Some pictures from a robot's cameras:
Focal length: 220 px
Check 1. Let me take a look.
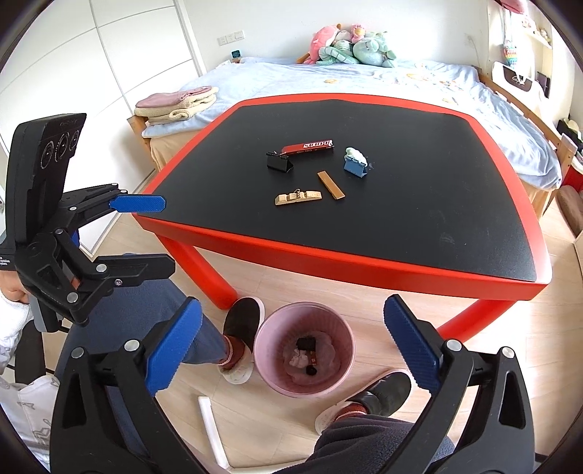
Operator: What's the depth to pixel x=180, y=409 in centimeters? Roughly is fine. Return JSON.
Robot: {"result_cm": 50}
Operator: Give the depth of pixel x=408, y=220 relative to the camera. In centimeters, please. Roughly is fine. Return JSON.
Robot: {"result_cm": 23}
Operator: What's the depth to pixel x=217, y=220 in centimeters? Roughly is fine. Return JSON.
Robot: {"result_cm": 29}
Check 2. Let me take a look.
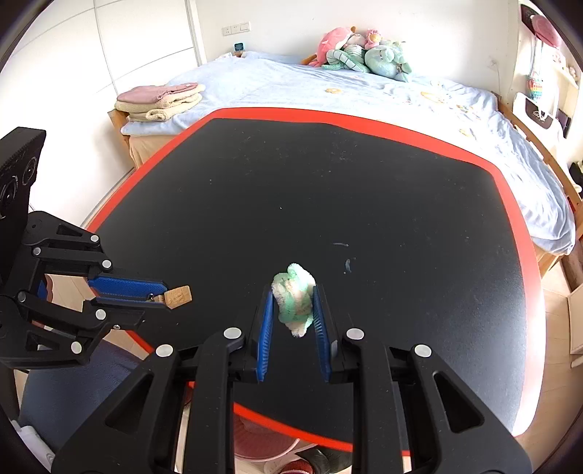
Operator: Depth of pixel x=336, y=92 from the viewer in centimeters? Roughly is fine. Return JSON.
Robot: {"result_cm": 71}
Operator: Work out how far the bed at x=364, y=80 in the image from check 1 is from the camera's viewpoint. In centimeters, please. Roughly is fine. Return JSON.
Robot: {"result_cm": 79}
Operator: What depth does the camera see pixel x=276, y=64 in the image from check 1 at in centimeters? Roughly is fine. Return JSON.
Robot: {"result_cm": 117}
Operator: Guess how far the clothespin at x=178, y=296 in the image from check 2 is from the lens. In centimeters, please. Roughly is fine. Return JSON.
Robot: {"result_cm": 14}
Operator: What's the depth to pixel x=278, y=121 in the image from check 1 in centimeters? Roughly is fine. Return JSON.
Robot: {"result_cm": 45}
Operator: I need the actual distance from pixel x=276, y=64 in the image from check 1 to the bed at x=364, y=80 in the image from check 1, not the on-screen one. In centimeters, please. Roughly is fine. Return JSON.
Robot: {"result_cm": 72}
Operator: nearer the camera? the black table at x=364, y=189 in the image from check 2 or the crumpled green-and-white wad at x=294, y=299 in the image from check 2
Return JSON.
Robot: {"result": "crumpled green-and-white wad"}
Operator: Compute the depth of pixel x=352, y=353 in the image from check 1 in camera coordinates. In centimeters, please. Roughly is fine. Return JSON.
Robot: {"result_cm": 38}
